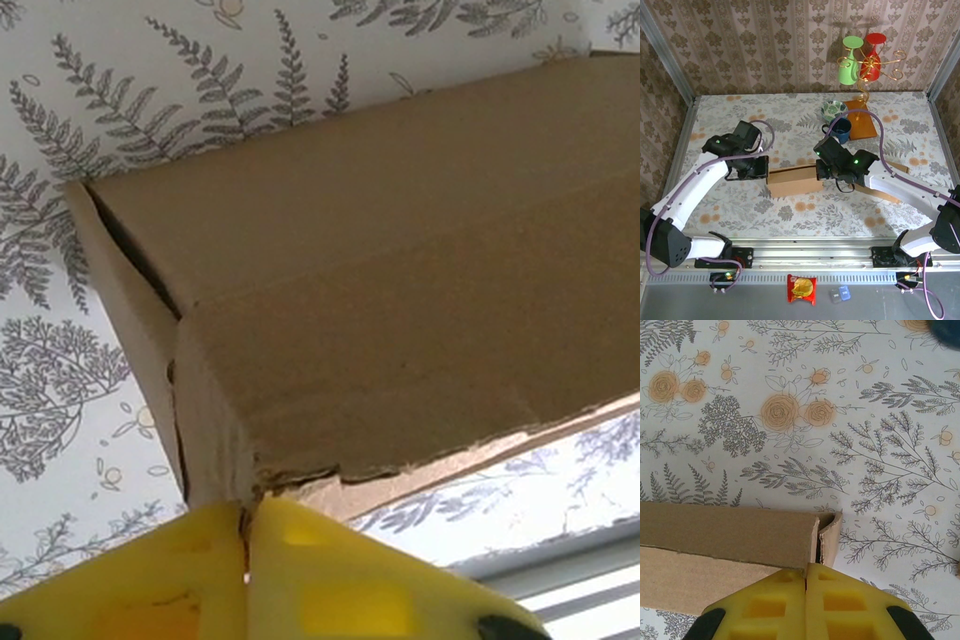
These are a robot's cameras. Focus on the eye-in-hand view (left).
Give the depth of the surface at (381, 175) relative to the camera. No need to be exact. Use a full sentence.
The surface at (381, 175) lies at roughly 16 centimetres from the camera.

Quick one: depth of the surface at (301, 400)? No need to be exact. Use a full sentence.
The camera sees the surface at (301, 400) at a depth of 9 centimetres.

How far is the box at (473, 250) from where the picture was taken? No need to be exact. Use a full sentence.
Relative to the camera, the box at (473, 250) sits at a depth of 12 centimetres.

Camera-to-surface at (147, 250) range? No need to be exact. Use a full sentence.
The distance between the lens and the surface at (147, 250) is 14 centimetres.

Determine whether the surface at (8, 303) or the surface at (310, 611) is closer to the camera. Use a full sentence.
In the comparison between the surface at (8, 303) and the surface at (310, 611), the closer to the camera is the surface at (310, 611).

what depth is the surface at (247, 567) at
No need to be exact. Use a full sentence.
In this image, the depth of the surface at (247, 567) is roughly 8 centimetres.

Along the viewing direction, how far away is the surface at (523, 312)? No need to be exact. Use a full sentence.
Relative to the camera, the surface at (523, 312) sits at a depth of 11 centimetres.

